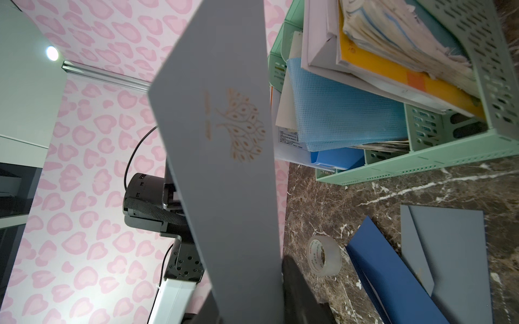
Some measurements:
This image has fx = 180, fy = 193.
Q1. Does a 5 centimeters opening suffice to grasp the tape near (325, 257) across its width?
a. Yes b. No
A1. b

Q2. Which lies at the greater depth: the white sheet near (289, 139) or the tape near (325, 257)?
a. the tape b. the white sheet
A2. a

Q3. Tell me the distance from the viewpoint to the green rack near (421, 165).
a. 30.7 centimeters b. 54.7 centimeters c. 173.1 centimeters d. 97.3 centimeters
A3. a

